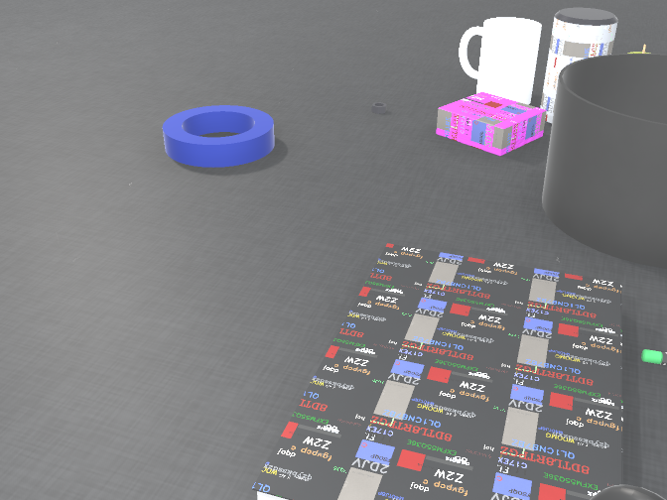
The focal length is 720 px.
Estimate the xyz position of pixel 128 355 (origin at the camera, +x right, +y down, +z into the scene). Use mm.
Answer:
(-132, 68, 467)

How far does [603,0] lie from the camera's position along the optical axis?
1.416 meters

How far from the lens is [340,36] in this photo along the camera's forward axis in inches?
45.90

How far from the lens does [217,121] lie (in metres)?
0.797

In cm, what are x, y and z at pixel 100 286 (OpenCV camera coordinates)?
(-17.2, 2.7, 53.7)

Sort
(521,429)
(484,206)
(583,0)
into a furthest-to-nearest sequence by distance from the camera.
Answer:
1. (583,0)
2. (484,206)
3. (521,429)

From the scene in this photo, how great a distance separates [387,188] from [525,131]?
188mm

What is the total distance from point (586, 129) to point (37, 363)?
1.403 feet

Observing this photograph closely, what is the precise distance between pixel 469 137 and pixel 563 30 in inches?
5.99

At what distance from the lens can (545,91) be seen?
32.13 inches

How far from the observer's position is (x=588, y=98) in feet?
2.206

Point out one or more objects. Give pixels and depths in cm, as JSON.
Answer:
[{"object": "mug", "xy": [504, 57], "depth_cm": 84.5}, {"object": "box", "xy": [490, 123], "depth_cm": 74.4}]

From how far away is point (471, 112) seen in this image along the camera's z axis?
2.531 feet

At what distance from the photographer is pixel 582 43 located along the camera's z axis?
761 mm

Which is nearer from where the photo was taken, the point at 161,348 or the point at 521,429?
the point at 521,429

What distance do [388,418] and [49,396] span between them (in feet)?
0.674

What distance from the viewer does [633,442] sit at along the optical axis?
402 mm

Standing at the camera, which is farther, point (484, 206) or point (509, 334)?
point (484, 206)
